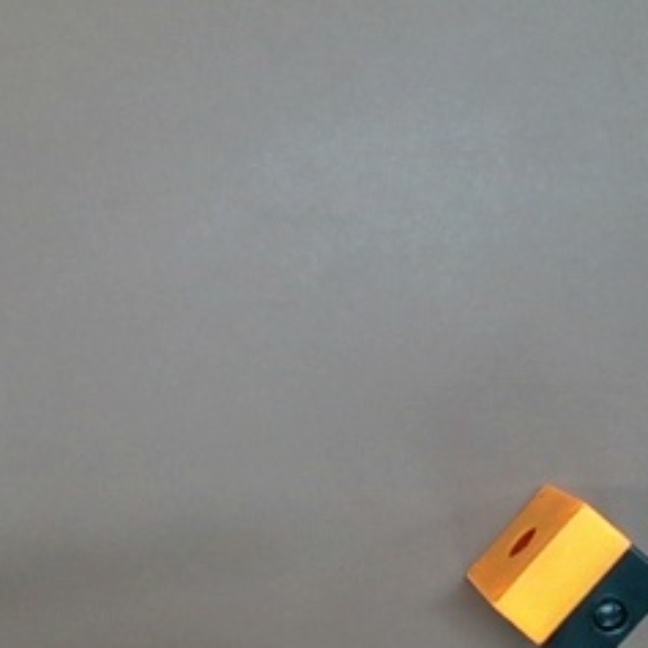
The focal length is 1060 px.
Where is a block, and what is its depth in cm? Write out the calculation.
Position in the image: (561, 575)
Edge pixels: (508, 524), (628, 633)
Apparent size = √((628 − 508)² + (633 − 524)²) = 162 px
Physical size ≈ 8.7 cm
Distance = focal length × physical size / apparent size = 1060 × 8.7 / 162 = 56.9 cm
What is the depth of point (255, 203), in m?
0.595
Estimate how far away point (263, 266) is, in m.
0.599
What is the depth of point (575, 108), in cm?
58.6
